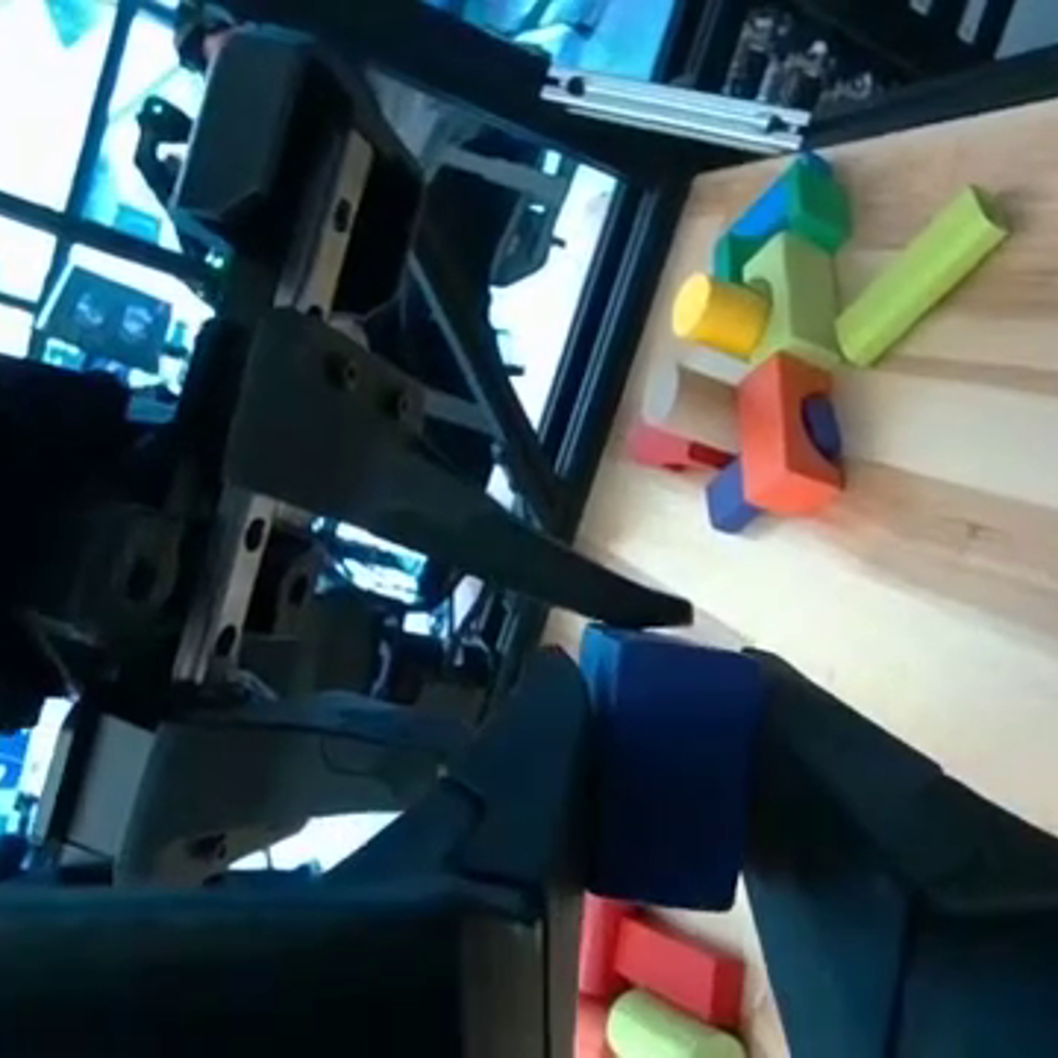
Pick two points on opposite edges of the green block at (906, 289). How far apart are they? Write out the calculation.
Actual size ≈ 7.6 cm
Edge pixels: (844, 352), (990, 207)
Apparent size = √((990 − 844)² + (352 − 207)²) = 206 px
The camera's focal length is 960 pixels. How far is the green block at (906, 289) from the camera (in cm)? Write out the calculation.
Distance from the camera = focal length × actual size / apparent size = 960 × 7.6 / 206 = 35.4 cm
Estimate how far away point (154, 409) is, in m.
0.162
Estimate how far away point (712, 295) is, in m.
0.416
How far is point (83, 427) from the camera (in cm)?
15.2
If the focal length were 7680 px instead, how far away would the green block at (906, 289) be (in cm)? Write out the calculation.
Distance from the camera = focal length × actual size / apparent size = 7680 × 7.6 / 206 = 283.3 cm
